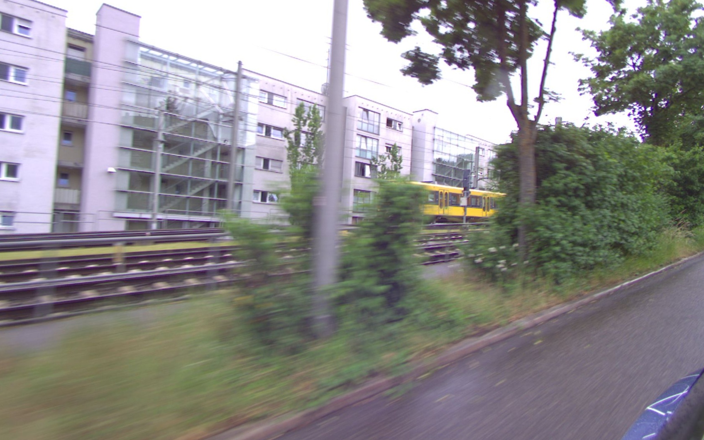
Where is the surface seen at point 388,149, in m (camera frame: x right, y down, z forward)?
(4.00, -7.43, 45.23)

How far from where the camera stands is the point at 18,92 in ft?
73.8

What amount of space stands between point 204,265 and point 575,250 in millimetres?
6483

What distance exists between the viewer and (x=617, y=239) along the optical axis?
946 centimetres

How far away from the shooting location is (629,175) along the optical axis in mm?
9358

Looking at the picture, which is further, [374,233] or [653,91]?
[653,91]

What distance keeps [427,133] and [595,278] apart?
41785mm

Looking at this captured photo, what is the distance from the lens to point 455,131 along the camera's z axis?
51.9 m

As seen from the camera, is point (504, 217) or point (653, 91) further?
point (653, 91)

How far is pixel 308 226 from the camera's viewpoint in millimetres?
4710

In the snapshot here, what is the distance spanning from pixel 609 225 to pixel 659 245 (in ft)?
11.3

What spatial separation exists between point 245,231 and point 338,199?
3.60 ft

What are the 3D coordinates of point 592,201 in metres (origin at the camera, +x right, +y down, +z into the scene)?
(4.79, -0.36, 8.51)

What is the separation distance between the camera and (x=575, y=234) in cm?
747

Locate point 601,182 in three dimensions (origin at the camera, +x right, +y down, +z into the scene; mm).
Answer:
(4771, -709, 8170)

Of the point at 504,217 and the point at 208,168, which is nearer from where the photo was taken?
the point at 504,217

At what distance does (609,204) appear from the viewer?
29.0 feet

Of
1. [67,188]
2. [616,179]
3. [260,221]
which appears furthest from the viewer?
[67,188]

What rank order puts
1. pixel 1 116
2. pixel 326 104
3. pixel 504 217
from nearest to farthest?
pixel 326 104 < pixel 504 217 < pixel 1 116

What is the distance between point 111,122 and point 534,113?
1016 inches

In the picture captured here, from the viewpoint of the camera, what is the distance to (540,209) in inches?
312

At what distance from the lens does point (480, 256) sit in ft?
23.2

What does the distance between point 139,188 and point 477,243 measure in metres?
28.9
